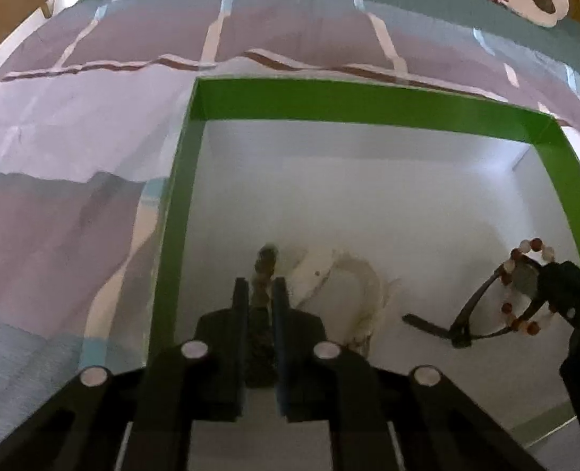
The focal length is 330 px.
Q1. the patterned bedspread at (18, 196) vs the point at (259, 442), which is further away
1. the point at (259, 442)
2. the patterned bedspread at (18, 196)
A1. 2

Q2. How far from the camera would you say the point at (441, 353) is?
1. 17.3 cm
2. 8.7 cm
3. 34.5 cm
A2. 1

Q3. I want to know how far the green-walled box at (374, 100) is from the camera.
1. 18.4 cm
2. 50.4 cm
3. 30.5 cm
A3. 1

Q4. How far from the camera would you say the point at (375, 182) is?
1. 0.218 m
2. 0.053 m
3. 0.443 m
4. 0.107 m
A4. 1

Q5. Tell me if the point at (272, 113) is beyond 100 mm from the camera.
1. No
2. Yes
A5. 2

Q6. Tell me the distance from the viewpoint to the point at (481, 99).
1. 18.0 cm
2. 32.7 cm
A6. 1

